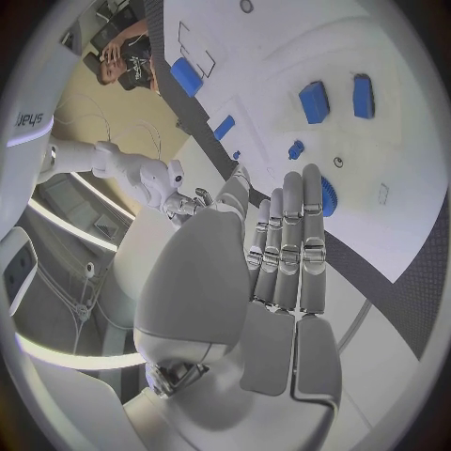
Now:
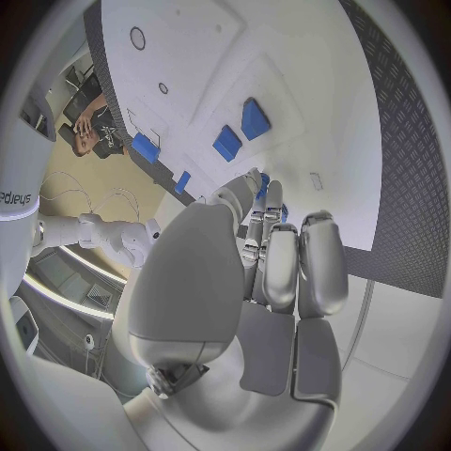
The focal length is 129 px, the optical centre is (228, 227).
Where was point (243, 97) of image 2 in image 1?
[357, 68]
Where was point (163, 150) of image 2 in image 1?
[207, 86]
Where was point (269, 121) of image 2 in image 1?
[374, 110]
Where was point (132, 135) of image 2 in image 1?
[171, 62]
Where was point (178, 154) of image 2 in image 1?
[228, 94]
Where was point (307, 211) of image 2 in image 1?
[357, 217]
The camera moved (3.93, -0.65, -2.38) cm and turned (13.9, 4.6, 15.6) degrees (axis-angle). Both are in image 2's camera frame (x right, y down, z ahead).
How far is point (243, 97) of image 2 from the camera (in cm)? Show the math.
In image 1: (357, 68)
Lens distortion: too large to triangulate
Depth: about 7.5 cm
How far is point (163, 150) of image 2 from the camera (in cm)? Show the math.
In image 1: (207, 86)
Lens distortion: too large to triangulate
Depth: about 23.3 cm
